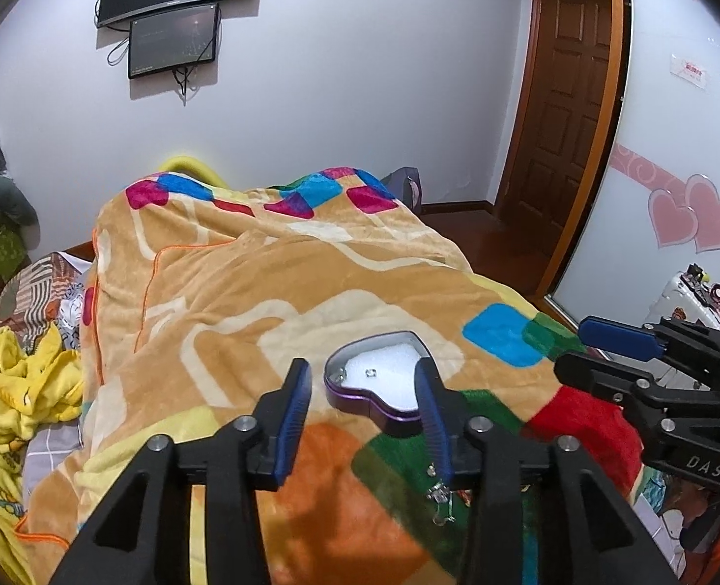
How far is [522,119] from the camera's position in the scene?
1.63 meters

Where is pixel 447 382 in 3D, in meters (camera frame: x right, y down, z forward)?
(0.086, 0.088, 0.278)

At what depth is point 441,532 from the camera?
6.31 inches

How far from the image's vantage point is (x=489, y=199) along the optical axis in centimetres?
216.9

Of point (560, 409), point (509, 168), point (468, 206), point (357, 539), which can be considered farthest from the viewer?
point (468, 206)

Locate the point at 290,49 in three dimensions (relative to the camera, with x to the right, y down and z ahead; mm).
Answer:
(-322, -1111, 1025)

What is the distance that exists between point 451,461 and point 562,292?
1.42m

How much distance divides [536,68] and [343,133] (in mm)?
1436

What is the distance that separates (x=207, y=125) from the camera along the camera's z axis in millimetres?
1099

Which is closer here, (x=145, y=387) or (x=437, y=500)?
(x=437, y=500)

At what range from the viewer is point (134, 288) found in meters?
0.42

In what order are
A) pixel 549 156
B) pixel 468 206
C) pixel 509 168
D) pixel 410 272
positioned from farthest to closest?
pixel 468 206
pixel 509 168
pixel 549 156
pixel 410 272

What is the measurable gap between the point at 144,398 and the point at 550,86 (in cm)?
230.8

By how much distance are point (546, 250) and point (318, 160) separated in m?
1.57

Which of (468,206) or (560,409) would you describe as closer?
(560,409)

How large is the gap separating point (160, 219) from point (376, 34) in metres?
1.40

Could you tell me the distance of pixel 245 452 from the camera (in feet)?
0.23

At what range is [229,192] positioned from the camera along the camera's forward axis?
2.466ft

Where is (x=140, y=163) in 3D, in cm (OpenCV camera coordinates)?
(-102.5, -59.8, 103.7)

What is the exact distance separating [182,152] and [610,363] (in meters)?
1.55

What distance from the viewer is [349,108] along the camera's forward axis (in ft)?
4.42

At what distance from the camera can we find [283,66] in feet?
3.52

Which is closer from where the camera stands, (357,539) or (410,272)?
(357,539)
